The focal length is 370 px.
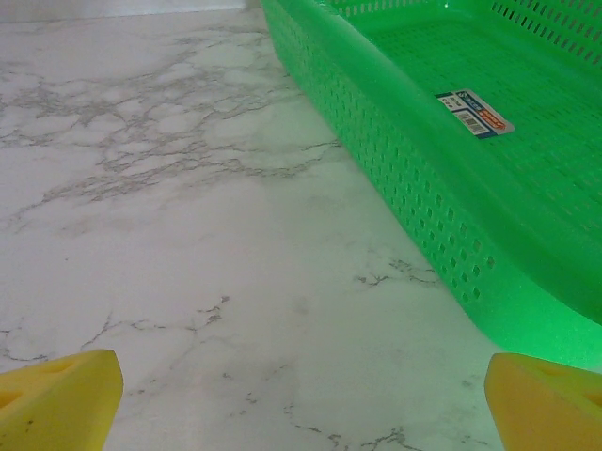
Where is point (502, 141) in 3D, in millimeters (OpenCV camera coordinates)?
(131, -57, 238)

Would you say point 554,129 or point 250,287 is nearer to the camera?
point 250,287

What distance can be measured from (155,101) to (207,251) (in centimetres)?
15.3

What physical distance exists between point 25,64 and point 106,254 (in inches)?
9.71

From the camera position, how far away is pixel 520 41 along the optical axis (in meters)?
0.313

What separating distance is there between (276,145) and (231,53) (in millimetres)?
137

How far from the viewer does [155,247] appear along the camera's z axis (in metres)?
0.195

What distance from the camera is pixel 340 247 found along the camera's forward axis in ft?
0.634

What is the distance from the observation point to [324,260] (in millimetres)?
188

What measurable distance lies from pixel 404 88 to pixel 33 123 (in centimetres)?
27.8

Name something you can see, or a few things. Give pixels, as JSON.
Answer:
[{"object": "bright green plastic basket", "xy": [451, 188]}]

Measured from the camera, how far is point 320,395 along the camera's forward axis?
14.8 cm

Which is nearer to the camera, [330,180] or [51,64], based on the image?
[330,180]

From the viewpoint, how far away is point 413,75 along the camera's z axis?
290mm

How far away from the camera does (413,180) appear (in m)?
0.154

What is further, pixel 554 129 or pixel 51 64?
pixel 51 64

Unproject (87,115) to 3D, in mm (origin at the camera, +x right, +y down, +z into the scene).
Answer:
(-159, -84, 272)

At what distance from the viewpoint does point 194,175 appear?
0.230 m
